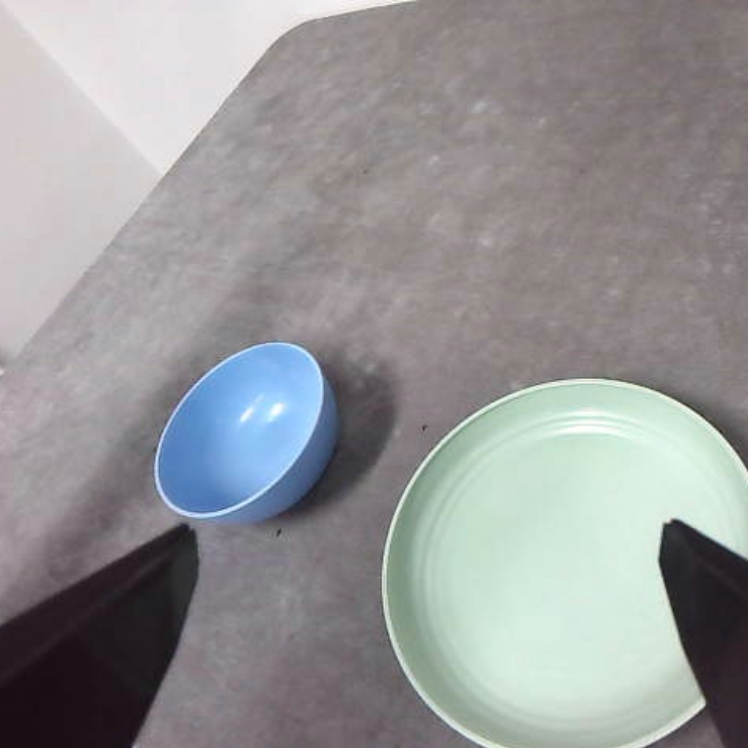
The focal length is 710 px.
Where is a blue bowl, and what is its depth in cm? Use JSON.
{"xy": [247, 432], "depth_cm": 53.5}
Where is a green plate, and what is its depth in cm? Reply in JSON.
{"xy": [572, 566], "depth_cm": 37.1}
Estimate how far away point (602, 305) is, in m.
0.47
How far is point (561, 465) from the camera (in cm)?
40.5
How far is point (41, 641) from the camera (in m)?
0.08
